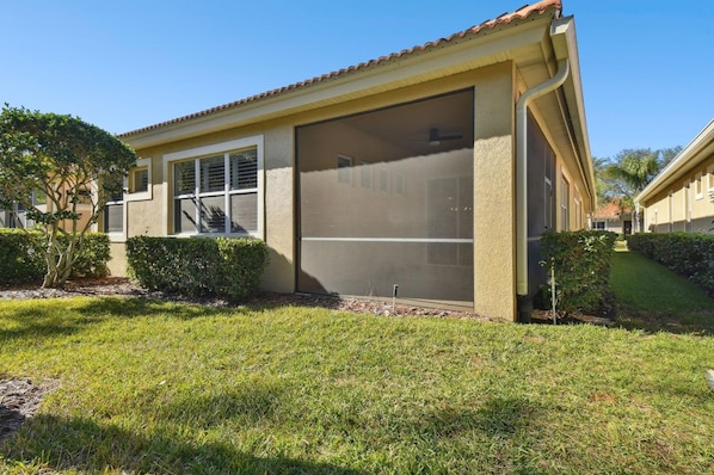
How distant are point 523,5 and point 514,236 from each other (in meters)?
3.21

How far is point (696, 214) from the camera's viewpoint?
13.3m

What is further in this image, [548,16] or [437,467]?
[548,16]

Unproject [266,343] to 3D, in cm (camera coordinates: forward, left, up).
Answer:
(393, 101, -119)

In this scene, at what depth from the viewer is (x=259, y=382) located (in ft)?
9.64

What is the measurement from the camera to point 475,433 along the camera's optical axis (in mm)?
2217

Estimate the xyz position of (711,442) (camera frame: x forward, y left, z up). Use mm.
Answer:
(2121, -2144, -1240)

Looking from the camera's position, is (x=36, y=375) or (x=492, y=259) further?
(x=492, y=259)

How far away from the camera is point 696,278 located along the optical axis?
8.20 meters

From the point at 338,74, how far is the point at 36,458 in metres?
5.33

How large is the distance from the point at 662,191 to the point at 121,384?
26.7 meters

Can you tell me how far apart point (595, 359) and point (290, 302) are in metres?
4.33

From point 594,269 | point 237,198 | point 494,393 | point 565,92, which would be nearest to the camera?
point 494,393

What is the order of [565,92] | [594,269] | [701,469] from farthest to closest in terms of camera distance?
[565,92], [594,269], [701,469]

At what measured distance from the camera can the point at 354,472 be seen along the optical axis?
75.3 inches

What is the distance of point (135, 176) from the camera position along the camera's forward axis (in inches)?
375

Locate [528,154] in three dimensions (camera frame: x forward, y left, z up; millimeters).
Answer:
(5780, -2864, 1390)

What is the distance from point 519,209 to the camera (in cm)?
478

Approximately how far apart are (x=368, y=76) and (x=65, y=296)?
675 centimetres

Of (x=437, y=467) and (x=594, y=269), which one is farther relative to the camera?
(x=594, y=269)

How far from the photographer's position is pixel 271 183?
22.6ft

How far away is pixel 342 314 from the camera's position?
5088mm

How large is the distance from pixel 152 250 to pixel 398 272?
4.97 m
